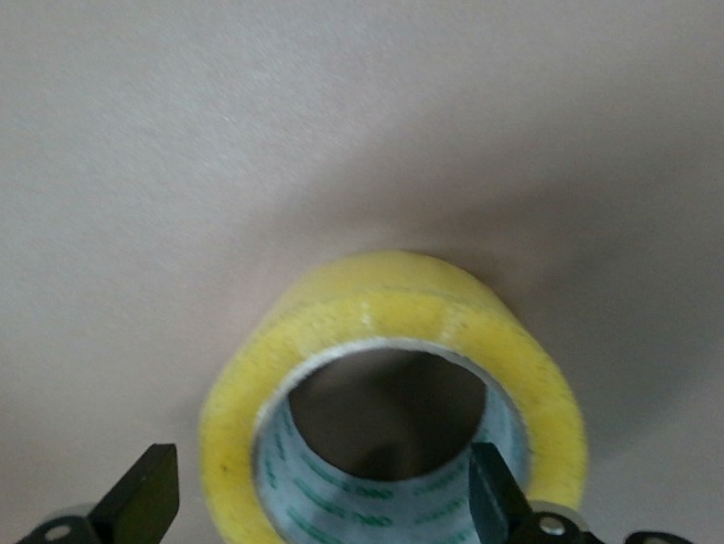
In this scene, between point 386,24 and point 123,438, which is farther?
point 123,438

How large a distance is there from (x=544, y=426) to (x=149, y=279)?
0.442ft

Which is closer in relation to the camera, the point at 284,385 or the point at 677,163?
the point at 284,385

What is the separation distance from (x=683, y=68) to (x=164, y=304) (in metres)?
0.19

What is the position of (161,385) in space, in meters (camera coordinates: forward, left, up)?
(0.182, 0.074, -0.042)

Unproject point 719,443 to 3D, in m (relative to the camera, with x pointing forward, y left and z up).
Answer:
(0.182, -0.131, -0.063)

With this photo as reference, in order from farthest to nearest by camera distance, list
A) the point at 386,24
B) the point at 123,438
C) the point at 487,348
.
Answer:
the point at 123,438
the point at 386,24
the point at 487,348

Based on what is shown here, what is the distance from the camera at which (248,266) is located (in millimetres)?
171

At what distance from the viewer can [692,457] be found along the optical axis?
0.602 ft

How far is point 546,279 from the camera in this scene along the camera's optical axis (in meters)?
0.17

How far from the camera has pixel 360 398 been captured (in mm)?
182

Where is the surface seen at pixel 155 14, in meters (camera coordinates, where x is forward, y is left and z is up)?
(0.153, 0.065, 0.081)

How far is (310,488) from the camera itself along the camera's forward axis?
169mm

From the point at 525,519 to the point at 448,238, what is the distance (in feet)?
0.29

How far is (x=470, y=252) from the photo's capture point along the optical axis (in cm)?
16.8

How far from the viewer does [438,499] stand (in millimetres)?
175

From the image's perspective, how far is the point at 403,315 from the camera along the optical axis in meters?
0.12

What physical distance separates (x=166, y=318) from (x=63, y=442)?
68 mm

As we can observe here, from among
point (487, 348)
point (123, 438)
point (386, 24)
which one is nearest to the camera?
point (487, 348)

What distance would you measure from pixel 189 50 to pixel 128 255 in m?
0.07

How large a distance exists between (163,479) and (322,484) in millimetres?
59

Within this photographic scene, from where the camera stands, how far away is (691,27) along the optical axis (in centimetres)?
15.1
